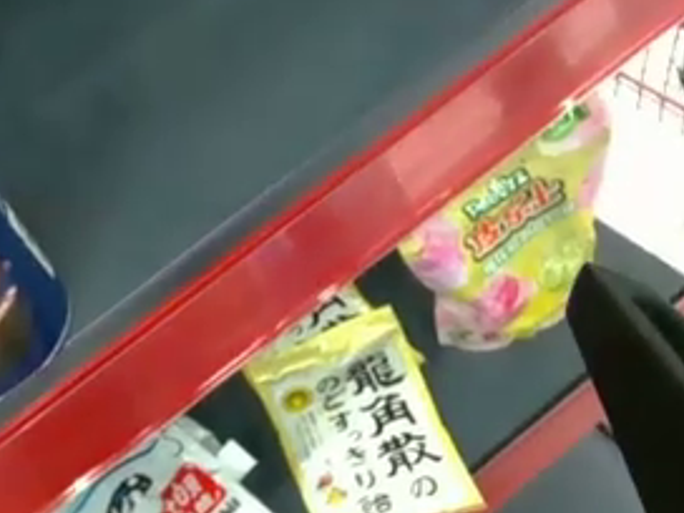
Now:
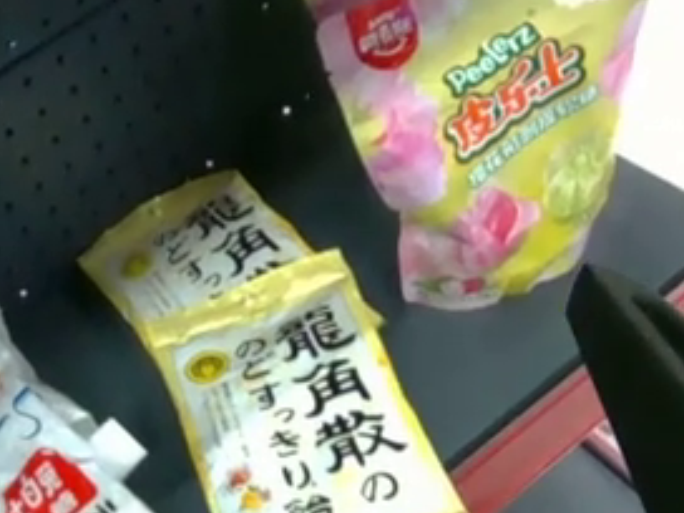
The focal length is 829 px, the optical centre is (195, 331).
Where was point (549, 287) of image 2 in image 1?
[548, 331]
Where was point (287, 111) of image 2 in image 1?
hidden
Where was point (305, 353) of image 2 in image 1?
[368, 388]
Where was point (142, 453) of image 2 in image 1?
[253, 463]
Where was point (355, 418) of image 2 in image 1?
[405, 438]
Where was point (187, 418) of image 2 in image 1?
[285, 438]
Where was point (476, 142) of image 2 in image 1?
[488, 246]
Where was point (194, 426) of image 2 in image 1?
[291, 444]
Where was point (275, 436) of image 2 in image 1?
[349, 451]
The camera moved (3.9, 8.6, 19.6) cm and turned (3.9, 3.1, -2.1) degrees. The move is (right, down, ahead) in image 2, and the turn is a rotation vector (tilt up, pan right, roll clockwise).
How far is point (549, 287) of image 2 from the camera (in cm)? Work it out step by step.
Same point in image 1: (548, 331)
Lens distortion: small
With the camera's turn undone = (548, 331) rotated by (-3.9, -3.1, 2.1) degrees = (496, 399)
Shift in y = 399 - 287 = 112 px
Pixels from centre = 399 - 331 = 68 px
Depth = (focal length * move down - pixels from centre * move ahead) / shift = (829 * 8.6 - 68 * 19.6) / 112 = (7129.4 - 1332.8) / 112 = 5796.6 / 112 = 51.8 cm
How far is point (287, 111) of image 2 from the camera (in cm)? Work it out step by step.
Same point in image 1: hidden, so can't triangulate
Depth by eye: about 62.4 cm
